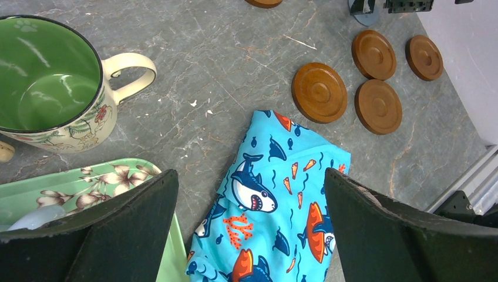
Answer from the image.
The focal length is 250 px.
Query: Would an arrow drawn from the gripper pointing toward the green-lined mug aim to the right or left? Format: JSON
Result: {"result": "left"}
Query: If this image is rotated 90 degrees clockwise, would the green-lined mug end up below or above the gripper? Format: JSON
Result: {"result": "above"}
